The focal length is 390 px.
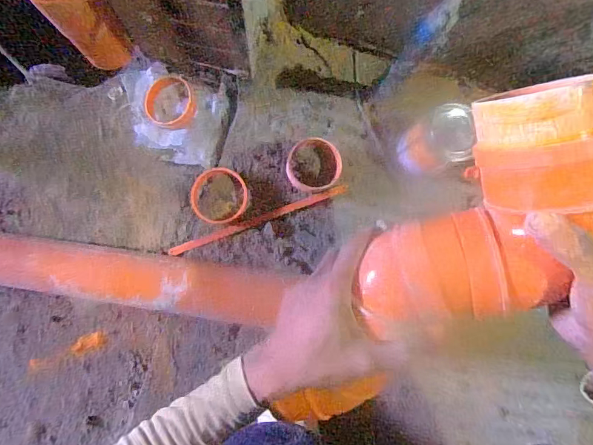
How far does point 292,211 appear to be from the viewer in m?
0.633

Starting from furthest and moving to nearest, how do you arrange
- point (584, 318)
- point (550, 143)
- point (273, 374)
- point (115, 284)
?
point (115, 284) → point (273, 374) → point (584, 318) → point (550, 143)

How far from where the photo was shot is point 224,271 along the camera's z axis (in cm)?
59.0

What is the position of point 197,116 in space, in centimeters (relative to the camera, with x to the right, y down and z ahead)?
(-17.0, -18.1, 63.7)

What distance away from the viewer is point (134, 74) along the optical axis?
2.100 ft

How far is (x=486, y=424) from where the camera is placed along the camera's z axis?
2.084 ft

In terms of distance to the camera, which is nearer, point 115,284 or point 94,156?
point 115,284

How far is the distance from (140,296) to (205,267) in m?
0.099

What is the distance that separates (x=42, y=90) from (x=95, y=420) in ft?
1.990

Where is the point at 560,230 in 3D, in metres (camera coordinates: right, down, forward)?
(0.171, 0.004, 0.280)

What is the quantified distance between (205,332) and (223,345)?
0.034 meters

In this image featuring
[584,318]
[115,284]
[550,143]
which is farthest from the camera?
[115,284]

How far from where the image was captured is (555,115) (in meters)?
0.263

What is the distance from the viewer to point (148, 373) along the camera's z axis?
624 mm

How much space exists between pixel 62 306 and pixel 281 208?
15.85 inches

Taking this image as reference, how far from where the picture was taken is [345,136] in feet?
2.108

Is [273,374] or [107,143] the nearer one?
[273,374]

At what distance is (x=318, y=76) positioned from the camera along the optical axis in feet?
2.144

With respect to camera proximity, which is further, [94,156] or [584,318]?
[94,156]

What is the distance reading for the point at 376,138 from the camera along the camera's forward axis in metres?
0.653

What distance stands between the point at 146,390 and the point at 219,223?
0.292 meters

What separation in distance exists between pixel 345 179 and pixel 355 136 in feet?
0.245

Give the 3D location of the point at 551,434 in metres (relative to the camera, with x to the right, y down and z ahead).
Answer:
(0.356, 0.298, 0.627)
